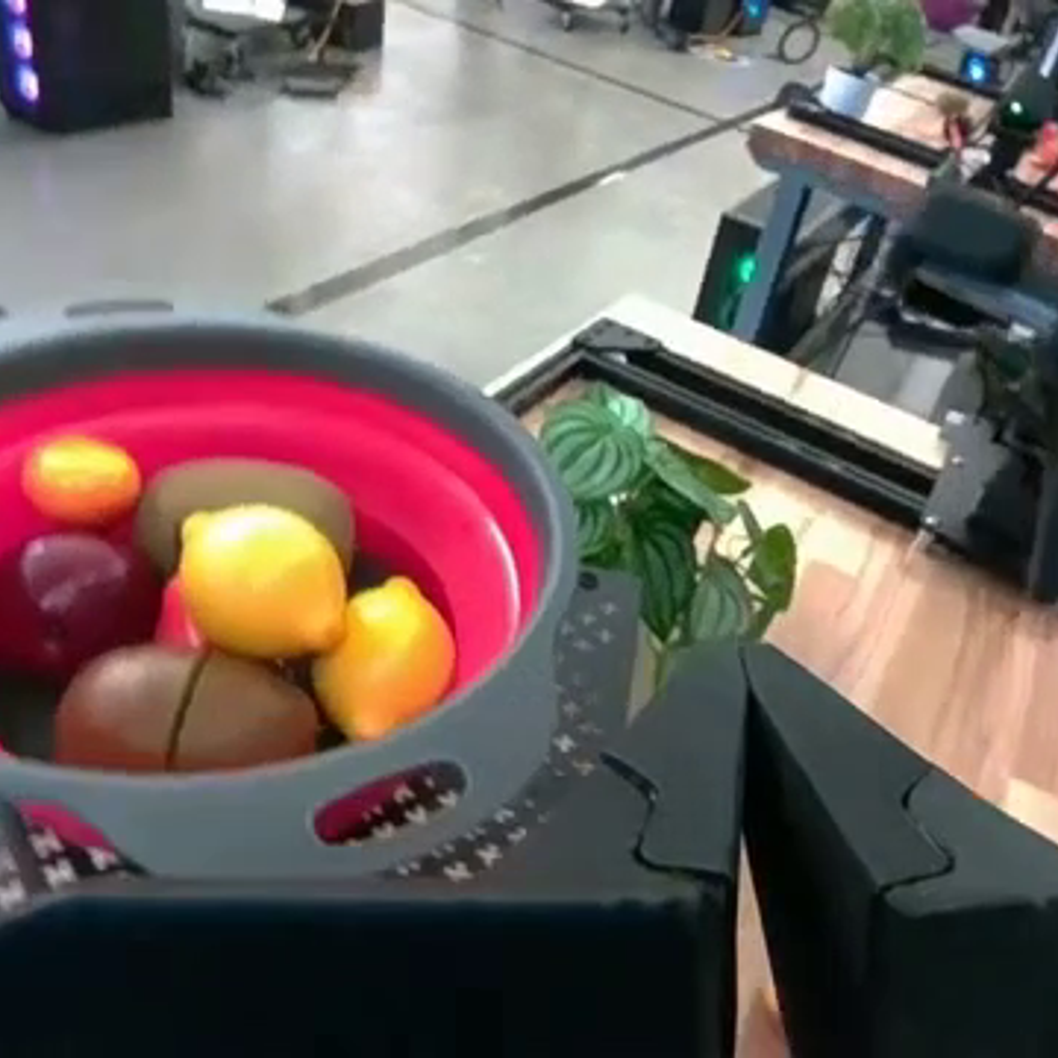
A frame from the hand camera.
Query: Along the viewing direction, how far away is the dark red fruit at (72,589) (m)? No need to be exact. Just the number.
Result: 0.27
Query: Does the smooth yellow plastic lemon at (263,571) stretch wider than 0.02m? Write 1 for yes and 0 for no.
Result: 1
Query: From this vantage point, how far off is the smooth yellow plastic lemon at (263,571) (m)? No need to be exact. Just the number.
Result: 0.26
